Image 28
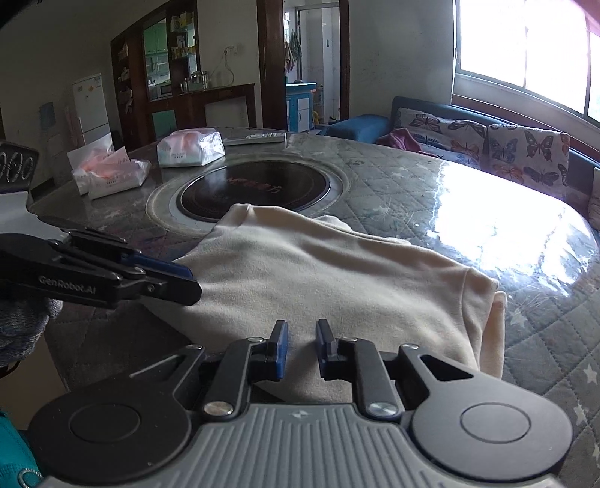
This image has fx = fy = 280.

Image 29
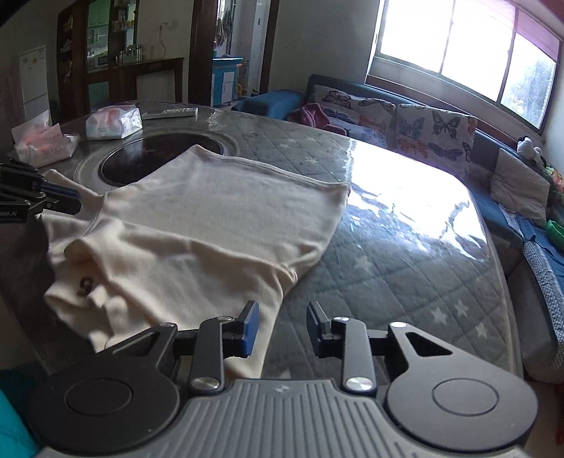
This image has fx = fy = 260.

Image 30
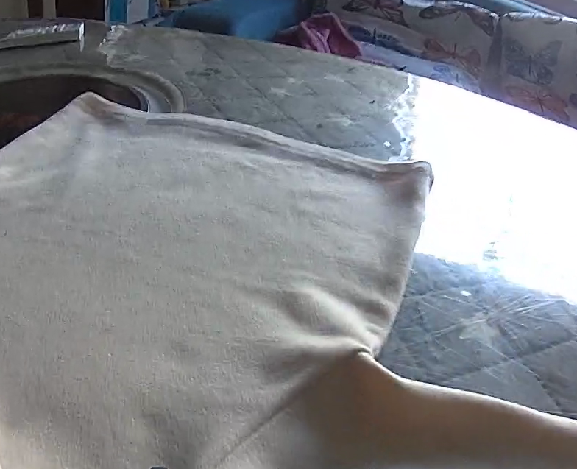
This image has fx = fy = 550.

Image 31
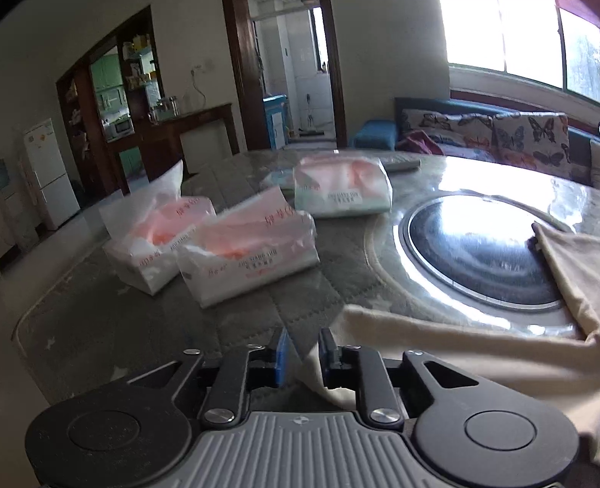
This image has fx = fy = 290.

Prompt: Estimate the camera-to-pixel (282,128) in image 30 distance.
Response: Close to 0.42 metres.

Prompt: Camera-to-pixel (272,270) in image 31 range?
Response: I'd estimate 0.26 metres.

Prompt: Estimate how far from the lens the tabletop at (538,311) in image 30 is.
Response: It's roughly 0.27 metres from the lens.

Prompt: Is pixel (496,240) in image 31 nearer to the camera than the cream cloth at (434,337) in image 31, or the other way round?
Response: The cream cloth at (434,337) in image 31 is closer.

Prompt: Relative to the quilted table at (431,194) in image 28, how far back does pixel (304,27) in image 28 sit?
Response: Roughly 2.75 metres farther from the camera.

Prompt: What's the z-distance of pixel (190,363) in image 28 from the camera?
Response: Somewhere near 0.08 metres.

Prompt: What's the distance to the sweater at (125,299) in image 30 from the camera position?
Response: 0.23 metres, roughly.

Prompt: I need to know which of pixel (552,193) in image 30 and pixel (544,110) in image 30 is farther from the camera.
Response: Pixel (544,110) in image 30 sits farther back.

